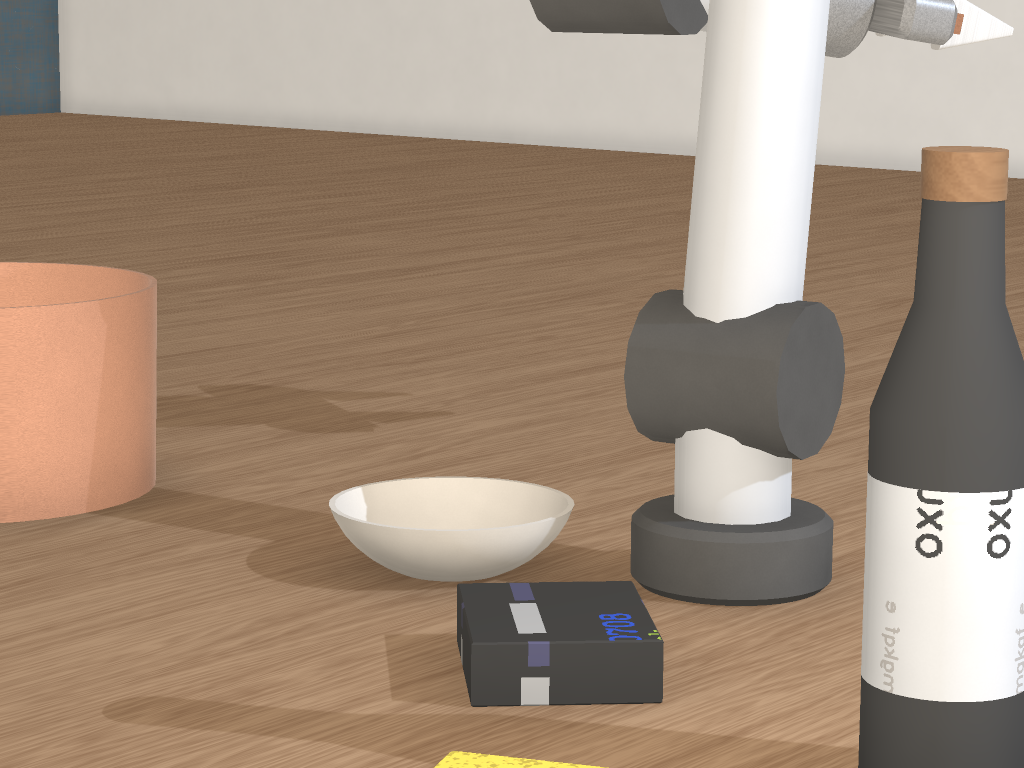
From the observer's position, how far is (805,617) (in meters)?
1.10

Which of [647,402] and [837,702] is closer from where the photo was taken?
[837,702]

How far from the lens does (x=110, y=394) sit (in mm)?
1300

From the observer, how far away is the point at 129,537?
1.24m

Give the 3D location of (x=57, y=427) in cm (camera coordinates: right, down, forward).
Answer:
(-24.1, 2.3, 127.7)

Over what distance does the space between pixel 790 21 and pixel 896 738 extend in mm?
389

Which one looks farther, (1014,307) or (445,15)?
(445,15)

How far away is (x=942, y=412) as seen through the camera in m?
0.83

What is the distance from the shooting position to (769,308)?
111.6 centimetres

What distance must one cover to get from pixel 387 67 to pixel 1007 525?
3.34 m

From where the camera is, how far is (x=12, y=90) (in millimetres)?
4568

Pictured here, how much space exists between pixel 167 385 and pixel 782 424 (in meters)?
0.69

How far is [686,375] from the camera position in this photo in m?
1.12

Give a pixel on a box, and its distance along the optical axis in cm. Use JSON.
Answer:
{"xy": [558, 644], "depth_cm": 96.2}

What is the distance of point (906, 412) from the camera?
2.737ft

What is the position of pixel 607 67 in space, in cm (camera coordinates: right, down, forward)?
(15.1, -50.0, 379.8)

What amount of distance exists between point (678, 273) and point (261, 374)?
67.8 centimetres

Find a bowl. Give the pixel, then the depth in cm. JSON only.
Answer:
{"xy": [451, 512], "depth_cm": 122.9}

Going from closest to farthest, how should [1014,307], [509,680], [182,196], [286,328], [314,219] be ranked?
[509,680] → [286,328] → [1014,307] → [314,219] → [182,196]
